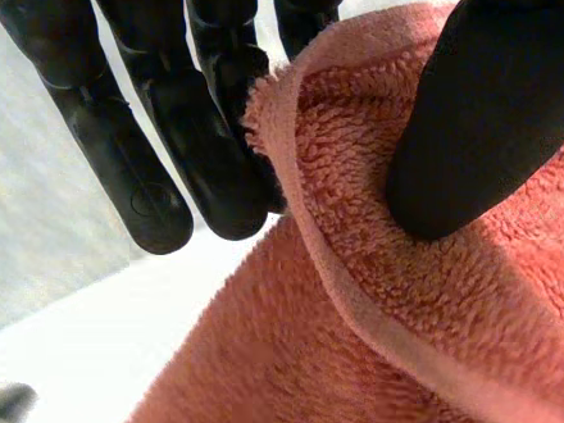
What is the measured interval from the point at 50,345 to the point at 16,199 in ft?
0.575

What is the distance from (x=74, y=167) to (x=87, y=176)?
1.6cm

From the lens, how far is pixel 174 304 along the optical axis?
0.410m

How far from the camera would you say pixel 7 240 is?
526 millimetres

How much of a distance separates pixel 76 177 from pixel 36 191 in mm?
42

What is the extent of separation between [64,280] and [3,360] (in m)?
0.121

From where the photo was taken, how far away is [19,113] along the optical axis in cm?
52.4

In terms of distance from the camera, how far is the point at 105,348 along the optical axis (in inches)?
14.80

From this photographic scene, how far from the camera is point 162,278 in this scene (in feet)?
1.634

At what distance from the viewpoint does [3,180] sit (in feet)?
1.708

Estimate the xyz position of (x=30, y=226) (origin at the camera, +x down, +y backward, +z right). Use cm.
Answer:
(1.6, -53.4, -26.5)

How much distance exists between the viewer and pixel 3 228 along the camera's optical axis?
523 mm

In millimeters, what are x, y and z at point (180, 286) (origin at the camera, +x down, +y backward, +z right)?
(68, -451, -91)

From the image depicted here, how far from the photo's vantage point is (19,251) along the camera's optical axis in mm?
532

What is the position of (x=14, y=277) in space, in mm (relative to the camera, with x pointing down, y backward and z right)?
(70, -531, -281)

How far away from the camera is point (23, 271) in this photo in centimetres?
53.4
